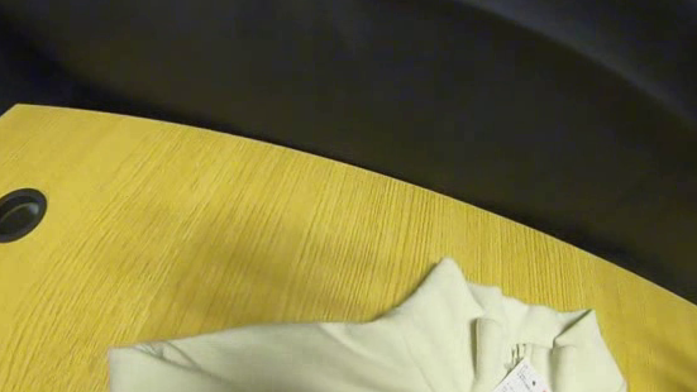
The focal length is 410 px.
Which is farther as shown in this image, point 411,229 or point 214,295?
point 411,229

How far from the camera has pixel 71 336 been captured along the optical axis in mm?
169

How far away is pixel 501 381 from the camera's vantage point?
7.16 inches

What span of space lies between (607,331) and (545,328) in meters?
0.074

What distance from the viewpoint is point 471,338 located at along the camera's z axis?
199 mm

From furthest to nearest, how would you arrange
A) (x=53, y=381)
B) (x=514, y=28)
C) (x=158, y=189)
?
(x=158, y=189), (x=514, y=28), (x=53, y=381)

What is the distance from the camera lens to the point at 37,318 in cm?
17.2

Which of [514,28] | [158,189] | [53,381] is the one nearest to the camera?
[53,381]

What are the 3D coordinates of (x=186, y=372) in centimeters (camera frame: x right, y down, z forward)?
(-7.4, 8.6, 15.4)

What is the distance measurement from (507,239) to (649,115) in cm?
14.7

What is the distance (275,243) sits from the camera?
236mm

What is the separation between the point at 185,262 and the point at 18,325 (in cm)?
11.4

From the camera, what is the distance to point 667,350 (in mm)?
242

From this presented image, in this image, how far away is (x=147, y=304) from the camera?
0.631 feet

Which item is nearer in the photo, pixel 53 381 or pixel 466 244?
pixel 53 381

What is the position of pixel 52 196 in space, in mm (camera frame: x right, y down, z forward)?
(-205, -15, 233)

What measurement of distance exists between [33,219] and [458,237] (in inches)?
11.55

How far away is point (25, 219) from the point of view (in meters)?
0.217

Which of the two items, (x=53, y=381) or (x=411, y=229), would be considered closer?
(x=53, y=381)

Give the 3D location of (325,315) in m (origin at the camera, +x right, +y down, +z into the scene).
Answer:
(-0.012, 0.072, 0.206)

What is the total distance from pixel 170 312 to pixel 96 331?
1.74 inches

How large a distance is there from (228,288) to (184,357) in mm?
54

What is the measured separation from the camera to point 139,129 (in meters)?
0.289
